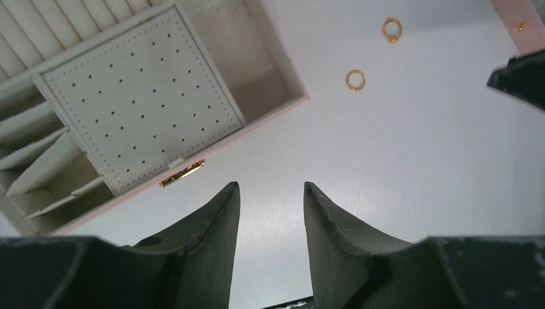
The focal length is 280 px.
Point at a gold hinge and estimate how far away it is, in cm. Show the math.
Position in the image: (197, 165)
Opposite edges: (161, 185), (204, 161)
Size in the image = sqrt((204 - 161)^2 + (185 - 161)^2) = 49 px
True size: about 3.7 cm
Distance from the camera = focal length * true size / size in the image = 280 * 3.7 / 49 = 21.1 cm
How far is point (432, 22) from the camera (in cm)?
29.8
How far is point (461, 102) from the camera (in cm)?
31.9
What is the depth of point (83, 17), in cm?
18.7
